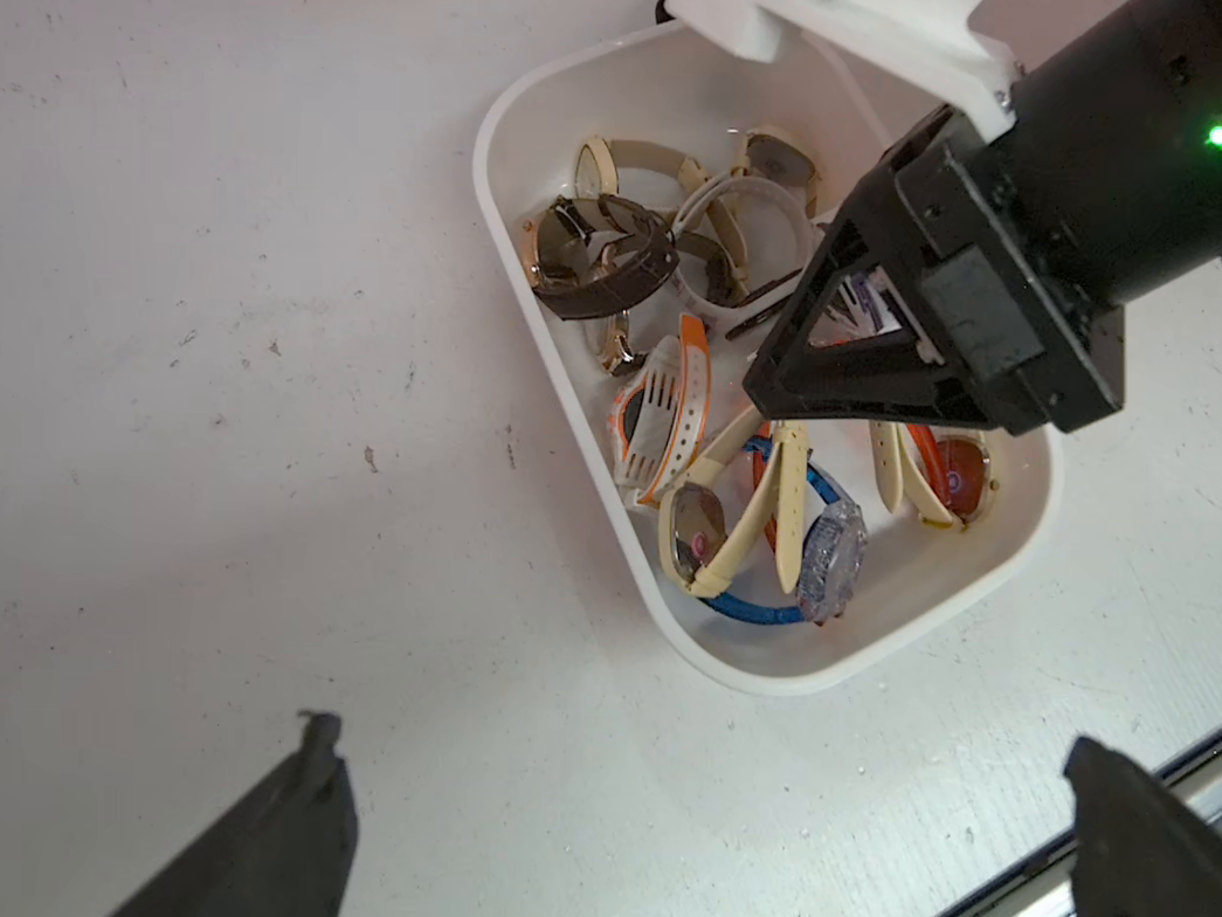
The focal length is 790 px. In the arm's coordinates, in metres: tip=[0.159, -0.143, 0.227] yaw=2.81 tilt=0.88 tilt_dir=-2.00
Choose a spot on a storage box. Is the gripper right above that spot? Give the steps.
Storage box: at (788, 678)
Where the gripper would land: (633, 738)
Offset right in the picture: about 0.047 m
Offset up in the picture: about 0.018 m
Picture right, in the arm's axes = (cos(yaw), sin(yaw)) = (cos(2.81), sin(2.81)) = (-0.946, 0.326)
Picture up, in the arm's axes = (-sin(yaw), cos(yaw)) = (-0.326, -0.946)
Move = offset right * picture right + offset up * picture up = 0.047 * (-0.946, 0.326) + 0.018 * (-0.326, -0.946) = (-0.050, -0.002) m
Goal = tip + move = (0.159, -0.143) + (-0.050, -0.002) = (0.109, -0.145) m
Length of the move = sqrt((-0.050)^2 + (-0.002)^2) = 0.050 m
Lined up (within 0.02 m)? 0.050 >= 0.02, so no
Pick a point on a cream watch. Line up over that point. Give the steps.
Cream watch: at (698, 529)
Where the gripper would land: (633, 738)
Offset right in the picture: about 0.022 m
Offset up in the picture: about 0.070 m
Picture right, in the arm's axes = (cos(yaw), sin(yaw)) = (cos(2.81), sin(2.81)) = (-0.946, 0.326)
Picture up, in the arm's axes = (-sin(yaw), cos(yaw)) = (-0.326, -0.946)
Move = offset right * picture right + offset up * picture up = 0.022 * (-0.946, 0.326) + 0.070 * (-0.326, -0.946) = (-0.044, -0.059) m
Goal = tip + move = (0.159, -0.143) + (-0.044, -0.059) = (0.115, -0.202) m
Length of the move = sqrt((-0.044)^2 + (-0.059)^2) = 0.074 m
Lined up already (within 0.02 m)? 0.074 >= 0.02, so no
